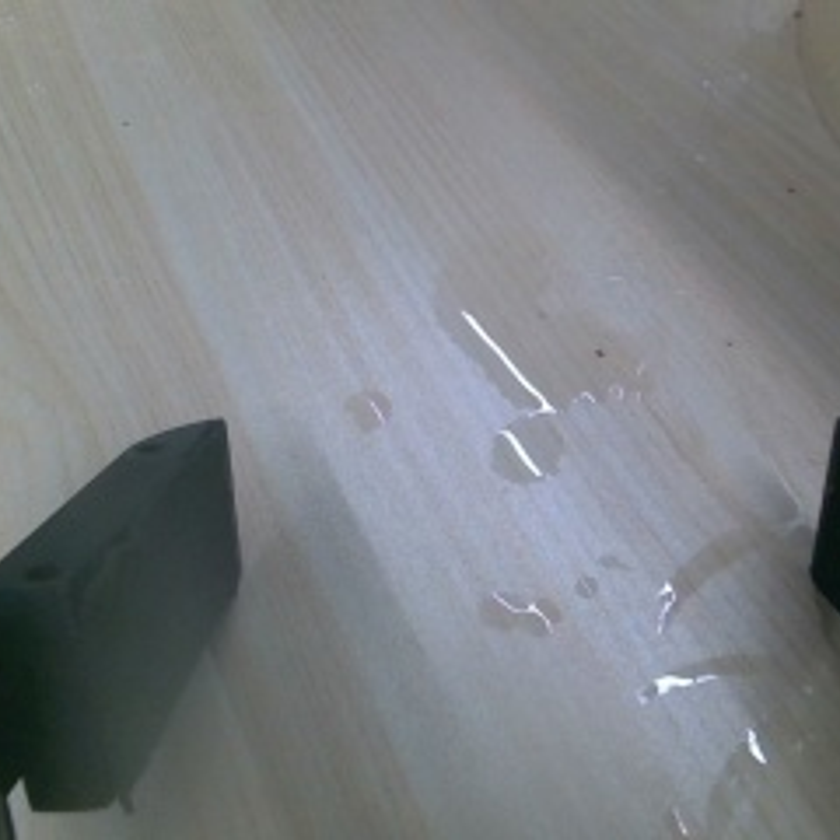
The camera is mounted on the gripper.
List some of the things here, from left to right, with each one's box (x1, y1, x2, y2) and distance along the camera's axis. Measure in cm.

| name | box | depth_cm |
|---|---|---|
| water droplet | [343, 388, 392, 434] | 11.6 |
| water droplet | [480, 592, 564, 637] | 10.1 |
| water droplet | [494, 416, 564, 483] | 11.2 |
| water droplet | [637, 654, 760, 704] | 9.7 |

